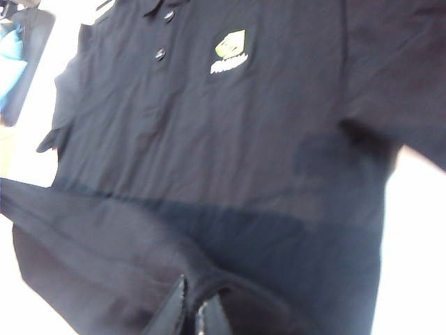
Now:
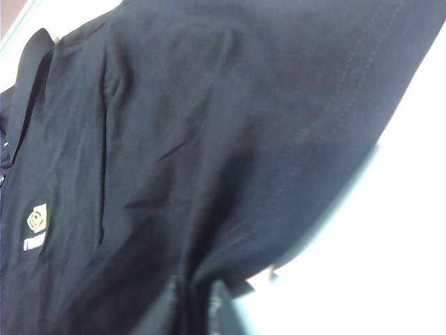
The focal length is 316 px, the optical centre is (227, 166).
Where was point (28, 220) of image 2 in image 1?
[216, 48]
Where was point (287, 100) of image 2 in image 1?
out of view
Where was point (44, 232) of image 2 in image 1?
[241, 55]
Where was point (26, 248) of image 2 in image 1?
[212, 72]
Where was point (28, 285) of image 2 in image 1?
[222, 97]
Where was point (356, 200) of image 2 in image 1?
out of view
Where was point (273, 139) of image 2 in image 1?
out of view
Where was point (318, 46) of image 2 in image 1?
out of view
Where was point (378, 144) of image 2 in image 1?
out of view
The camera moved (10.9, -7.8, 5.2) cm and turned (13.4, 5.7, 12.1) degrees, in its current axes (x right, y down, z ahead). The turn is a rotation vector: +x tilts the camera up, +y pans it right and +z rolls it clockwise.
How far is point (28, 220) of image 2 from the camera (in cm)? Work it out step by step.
Match in image 1: (216, 48)
Lens distortion: small
Corrected for the turn = (216, 48) rotated by (-13.4, -5.7, -12.1) degrees = (170, 133)
Shift in x = 170 - 28 = 142 px
Pixels from centre = 170 - 227 = -57 px
Depth = (focal length × move right - pixels from centre × move ahead) / shift = (316 × 10.9 - (-57) × 5.2) / 142 = (3444.4 - (-296.4)) / 142 = 3740.8 / 142 = 26.3 cm
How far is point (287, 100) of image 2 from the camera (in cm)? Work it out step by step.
Match in image 1: out of view, so can't triangulate
Depth ≈ 12.4 cm
